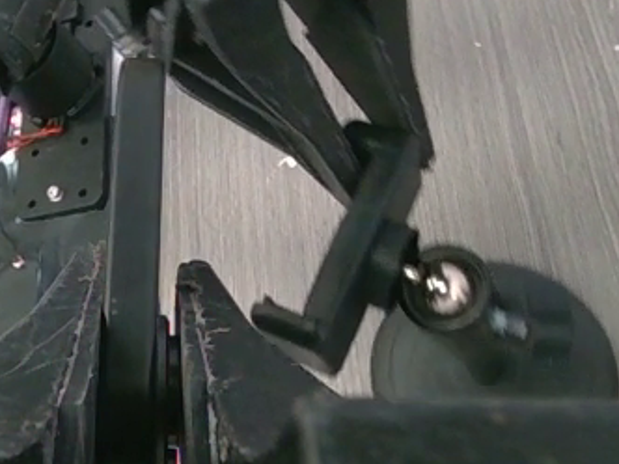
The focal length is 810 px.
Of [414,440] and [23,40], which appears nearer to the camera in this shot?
[414,440]

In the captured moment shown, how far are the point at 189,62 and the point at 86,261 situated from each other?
122mm

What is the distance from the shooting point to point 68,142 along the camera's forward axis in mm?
543

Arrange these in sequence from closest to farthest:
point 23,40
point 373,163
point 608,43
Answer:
point 373,163 → point 23,40 → point 608,43

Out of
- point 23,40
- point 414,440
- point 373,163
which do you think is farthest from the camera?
point 23,40

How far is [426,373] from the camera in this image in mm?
430

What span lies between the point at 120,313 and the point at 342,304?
13.1 centimetres

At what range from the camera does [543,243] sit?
0.446m

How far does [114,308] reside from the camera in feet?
0.357

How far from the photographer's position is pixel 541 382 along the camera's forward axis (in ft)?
1.347

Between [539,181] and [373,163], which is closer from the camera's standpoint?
[373,163]

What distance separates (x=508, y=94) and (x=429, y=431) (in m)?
0.465

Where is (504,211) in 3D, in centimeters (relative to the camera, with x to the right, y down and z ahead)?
(10.1, -1.2, 45.7)

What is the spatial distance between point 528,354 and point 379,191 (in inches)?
7.72

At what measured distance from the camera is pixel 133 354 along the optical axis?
10.8 cm

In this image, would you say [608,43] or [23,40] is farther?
[608,43]

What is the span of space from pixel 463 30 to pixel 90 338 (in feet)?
1.450

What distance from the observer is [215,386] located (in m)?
0.086

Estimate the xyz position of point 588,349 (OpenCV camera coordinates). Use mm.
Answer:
(128, 54, 414)

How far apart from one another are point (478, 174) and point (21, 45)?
0.271 metres

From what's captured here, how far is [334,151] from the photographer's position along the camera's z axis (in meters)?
0.241

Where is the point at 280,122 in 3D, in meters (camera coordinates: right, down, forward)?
(-0.009, -0.032, 0.235)

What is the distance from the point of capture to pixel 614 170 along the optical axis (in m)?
0.450
